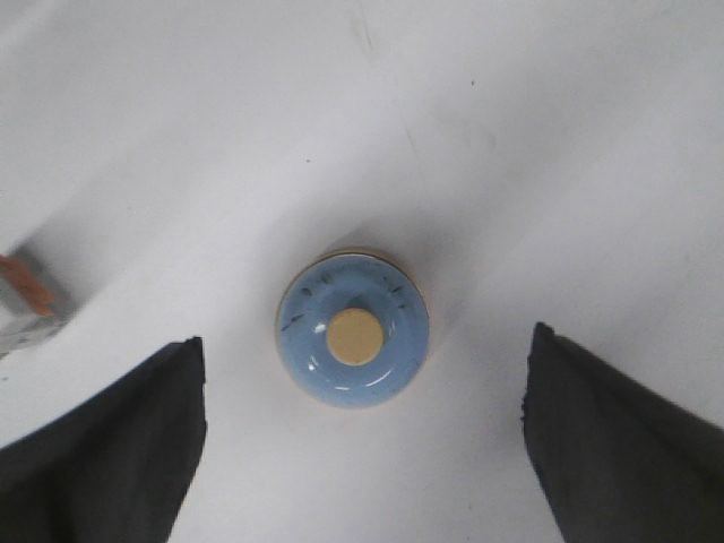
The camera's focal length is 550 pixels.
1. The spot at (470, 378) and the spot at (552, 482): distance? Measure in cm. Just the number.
12.9
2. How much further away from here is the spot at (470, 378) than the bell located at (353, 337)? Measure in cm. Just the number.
3.6
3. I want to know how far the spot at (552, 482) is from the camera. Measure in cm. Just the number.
9.9
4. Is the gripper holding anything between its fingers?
No, it isn't holding anything.
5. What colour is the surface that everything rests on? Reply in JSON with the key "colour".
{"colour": "white"}
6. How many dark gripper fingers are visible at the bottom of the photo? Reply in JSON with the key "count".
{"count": 2}
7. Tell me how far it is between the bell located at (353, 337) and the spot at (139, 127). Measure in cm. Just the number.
12.8
